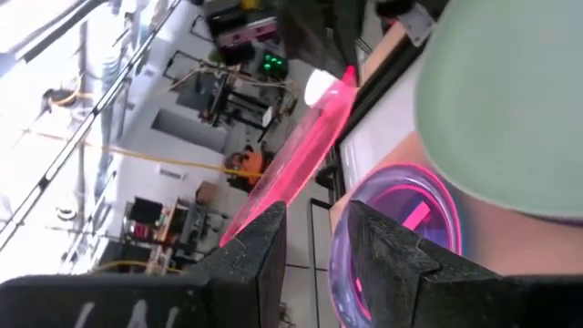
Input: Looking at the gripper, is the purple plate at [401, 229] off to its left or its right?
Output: right
